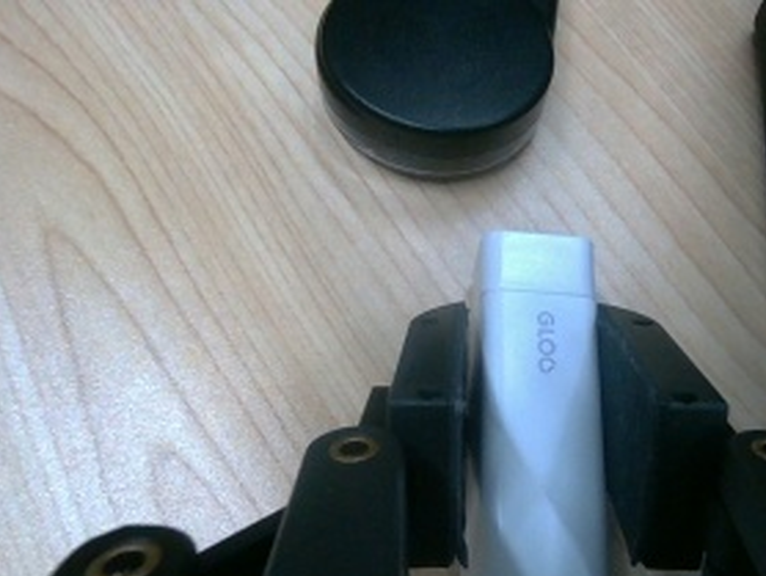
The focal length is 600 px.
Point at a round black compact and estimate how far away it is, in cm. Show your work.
Position in the image: (436, 64)
Edges: (323, 90), (546, 90)
Size in the image = 546 - 323 = 223 px
True size ≈ 4.4 cm
Depth = focal length × true size / size in the image = 600 × 4.4 / 223 = 11.8 cm
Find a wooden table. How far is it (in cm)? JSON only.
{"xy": [95, 276], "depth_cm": 11.3}
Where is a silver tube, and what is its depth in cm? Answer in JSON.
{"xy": [535, 456], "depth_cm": 8.4}
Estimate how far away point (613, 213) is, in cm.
13.1
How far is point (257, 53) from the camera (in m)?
0.14
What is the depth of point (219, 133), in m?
0.13
